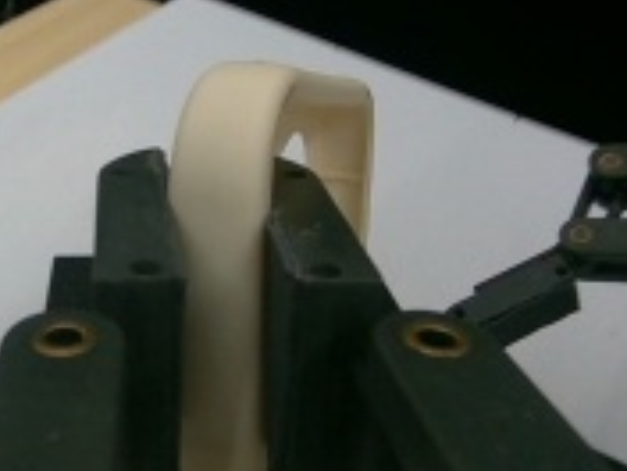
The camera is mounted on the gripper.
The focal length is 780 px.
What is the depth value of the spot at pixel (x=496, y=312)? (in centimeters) around 22cm
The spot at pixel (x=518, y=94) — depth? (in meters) around 1.08m
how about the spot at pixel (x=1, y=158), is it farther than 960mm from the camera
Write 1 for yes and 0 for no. 0
